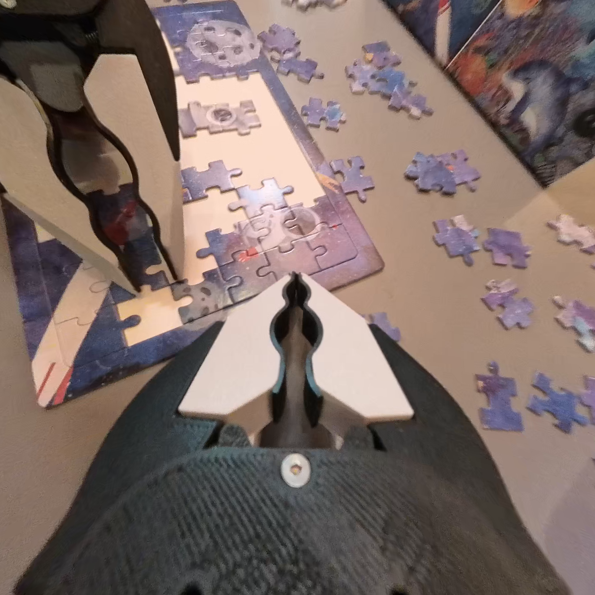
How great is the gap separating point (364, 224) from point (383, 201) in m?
0.029

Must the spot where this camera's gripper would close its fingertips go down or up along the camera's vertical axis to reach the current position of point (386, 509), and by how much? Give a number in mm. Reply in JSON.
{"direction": "down", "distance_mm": 52}

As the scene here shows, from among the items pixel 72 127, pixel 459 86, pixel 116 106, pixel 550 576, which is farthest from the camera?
pixel 459 86

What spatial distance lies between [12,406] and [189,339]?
89mm

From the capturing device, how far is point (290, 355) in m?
0.152

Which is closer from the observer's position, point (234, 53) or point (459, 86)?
point (234, 53)

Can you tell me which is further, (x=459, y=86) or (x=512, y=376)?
(x=459, y=86)

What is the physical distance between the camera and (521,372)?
0.168m

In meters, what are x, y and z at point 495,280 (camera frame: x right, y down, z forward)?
(0.149, -0.013, 0.187)

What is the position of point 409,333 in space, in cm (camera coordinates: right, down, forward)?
(7.5, 2.4, 16.6)

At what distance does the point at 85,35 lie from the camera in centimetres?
9.9

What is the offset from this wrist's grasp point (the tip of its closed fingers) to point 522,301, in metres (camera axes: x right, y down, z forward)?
(0.165, 0.017, 0.030)

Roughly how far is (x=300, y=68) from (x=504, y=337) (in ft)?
0.915

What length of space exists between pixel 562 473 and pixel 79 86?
33.7 centimetres

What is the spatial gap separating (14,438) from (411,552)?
0.592ft

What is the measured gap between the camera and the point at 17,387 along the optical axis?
0.129 metres

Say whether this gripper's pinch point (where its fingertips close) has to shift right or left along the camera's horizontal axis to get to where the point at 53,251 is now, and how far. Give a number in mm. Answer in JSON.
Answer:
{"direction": "left", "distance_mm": 148}

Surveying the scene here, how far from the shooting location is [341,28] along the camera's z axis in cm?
25.2

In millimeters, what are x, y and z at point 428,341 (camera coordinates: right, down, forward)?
(87, 29, 166)

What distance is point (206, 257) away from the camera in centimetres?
16.4

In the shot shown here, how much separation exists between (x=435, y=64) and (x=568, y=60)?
0.350ft

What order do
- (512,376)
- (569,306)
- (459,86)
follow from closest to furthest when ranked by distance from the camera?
(512,376)
(569,306)
(459,86)

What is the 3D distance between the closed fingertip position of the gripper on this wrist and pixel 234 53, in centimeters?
22.0

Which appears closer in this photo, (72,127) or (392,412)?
(392,412)

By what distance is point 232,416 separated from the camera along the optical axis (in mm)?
64

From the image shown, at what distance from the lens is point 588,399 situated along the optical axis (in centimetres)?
16.7

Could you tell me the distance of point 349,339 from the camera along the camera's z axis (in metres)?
0.087
